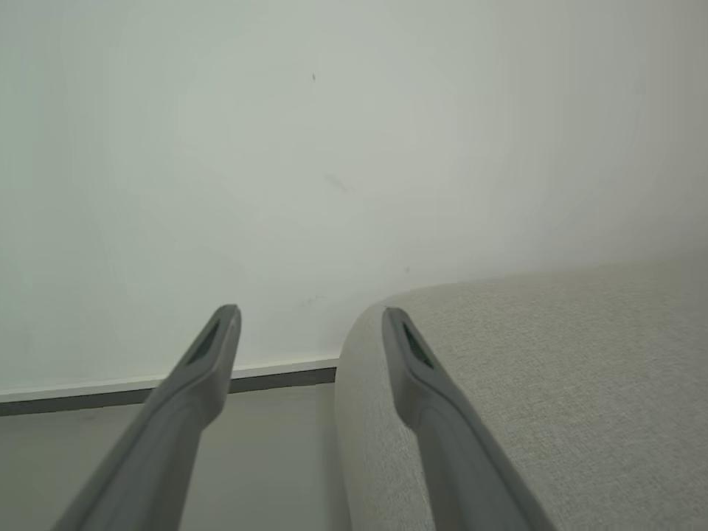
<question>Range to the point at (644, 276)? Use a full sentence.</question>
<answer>The z-distance from the camera to the point at (644, 276) is 412 millimeters.</answer>
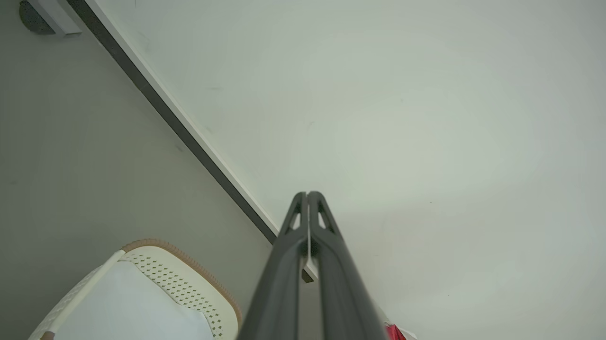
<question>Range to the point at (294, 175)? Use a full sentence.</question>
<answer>The z-distance from the camera to the point at (294, 175) is 734 millimeters.</answer>
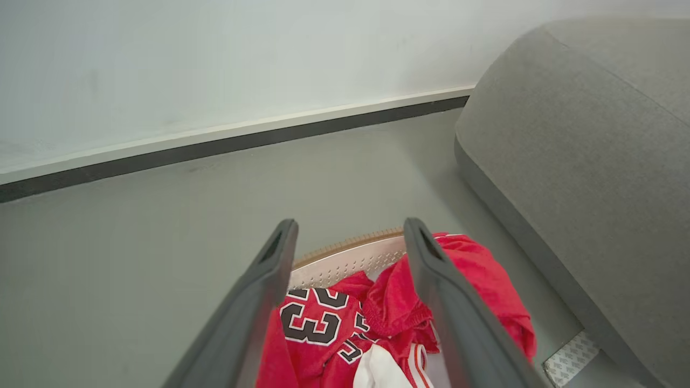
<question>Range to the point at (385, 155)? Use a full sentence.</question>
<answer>The z-distance from the camera to the point at (385, 155) is 650 millimeters.</answer>
